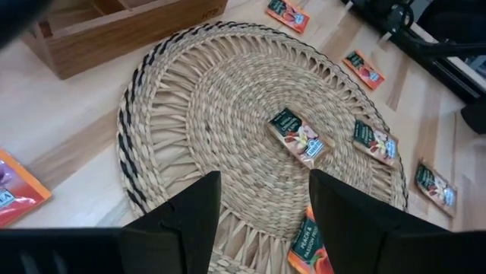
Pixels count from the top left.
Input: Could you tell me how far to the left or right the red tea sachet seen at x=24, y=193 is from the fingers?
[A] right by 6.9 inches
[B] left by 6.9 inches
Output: B
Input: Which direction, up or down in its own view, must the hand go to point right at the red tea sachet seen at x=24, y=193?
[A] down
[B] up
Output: A
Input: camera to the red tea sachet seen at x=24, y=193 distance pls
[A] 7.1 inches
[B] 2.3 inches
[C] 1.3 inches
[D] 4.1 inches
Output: A
